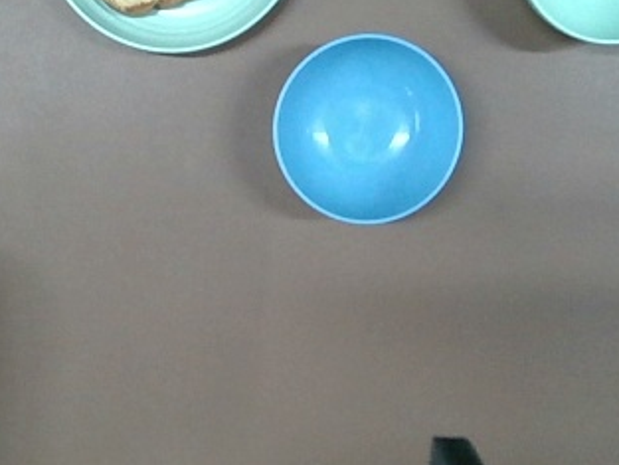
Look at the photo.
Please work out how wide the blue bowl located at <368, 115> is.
Best guess: 137 mm.

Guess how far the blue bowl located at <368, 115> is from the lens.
589 mm, roughly.

